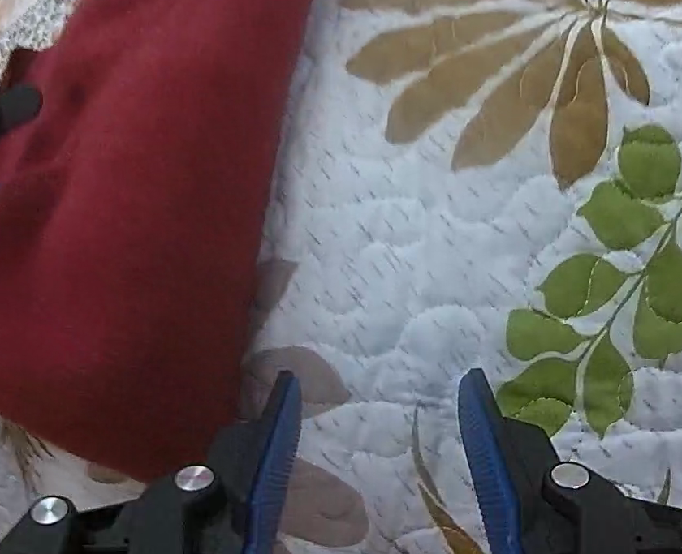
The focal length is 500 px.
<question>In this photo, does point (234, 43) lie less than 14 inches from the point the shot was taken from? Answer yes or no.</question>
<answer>Yes</answer>
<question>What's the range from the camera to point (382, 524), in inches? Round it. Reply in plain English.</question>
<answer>5 inches from the camera.</answer>
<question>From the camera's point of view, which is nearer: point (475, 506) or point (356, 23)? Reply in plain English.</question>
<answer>Point (475, 506) sits closer.</answer>
